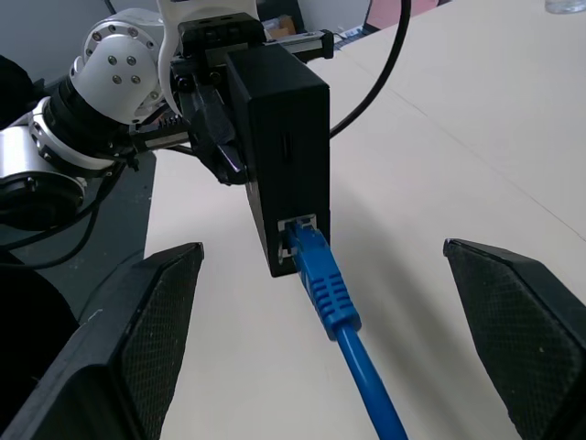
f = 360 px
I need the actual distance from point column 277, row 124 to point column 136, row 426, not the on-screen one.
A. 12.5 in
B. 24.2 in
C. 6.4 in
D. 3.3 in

D

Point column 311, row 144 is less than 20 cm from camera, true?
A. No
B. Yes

B

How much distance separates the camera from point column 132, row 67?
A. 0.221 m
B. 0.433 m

A

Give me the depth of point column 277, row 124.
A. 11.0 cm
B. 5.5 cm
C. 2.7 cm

A

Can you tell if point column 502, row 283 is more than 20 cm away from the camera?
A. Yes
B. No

B

